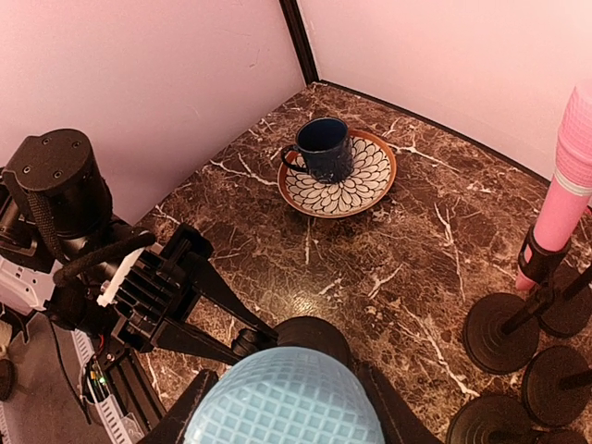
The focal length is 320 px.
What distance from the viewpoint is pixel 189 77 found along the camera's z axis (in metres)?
0.615

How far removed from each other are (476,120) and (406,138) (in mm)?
147

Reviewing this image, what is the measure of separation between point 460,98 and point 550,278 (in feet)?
1.395

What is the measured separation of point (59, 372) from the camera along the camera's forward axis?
0.481 metres

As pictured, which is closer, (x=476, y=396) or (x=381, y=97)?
(x=476, y=396)

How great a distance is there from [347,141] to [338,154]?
26 millimetres

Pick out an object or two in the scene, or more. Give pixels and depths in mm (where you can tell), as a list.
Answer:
- dark cup (324, 146)
- patterned saucer (365, 185): 525 mm

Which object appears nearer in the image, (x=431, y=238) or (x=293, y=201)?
(x=431, y=238)

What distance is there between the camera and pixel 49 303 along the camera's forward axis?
1.279 feet

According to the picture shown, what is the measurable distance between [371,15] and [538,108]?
14.17 inches

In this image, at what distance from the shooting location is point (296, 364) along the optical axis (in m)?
0.074

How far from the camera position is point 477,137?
1.743 feet

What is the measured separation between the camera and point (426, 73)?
0.529m

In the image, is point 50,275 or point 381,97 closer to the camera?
point 50,275

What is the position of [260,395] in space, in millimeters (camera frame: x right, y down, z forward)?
(-6, 38, 63)

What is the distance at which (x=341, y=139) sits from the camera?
520 millimetres

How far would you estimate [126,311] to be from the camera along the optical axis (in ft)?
0.431

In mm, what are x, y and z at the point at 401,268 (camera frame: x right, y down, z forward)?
(165, 66, 436)
